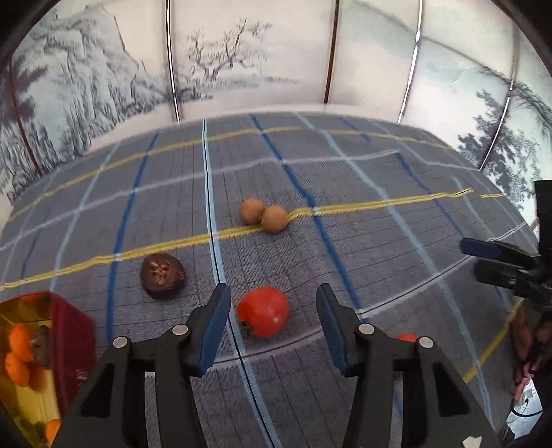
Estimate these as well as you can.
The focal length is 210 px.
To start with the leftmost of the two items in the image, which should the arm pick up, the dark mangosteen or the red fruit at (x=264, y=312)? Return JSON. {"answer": "the dark mangosteen"}
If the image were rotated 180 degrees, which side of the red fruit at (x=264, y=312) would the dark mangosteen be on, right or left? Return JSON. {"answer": "right"}
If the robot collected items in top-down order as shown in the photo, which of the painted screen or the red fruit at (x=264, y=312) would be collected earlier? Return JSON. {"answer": "the painted screen"}
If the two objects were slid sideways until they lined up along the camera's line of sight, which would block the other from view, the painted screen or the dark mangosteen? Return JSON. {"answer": "the dark mangosteen"}
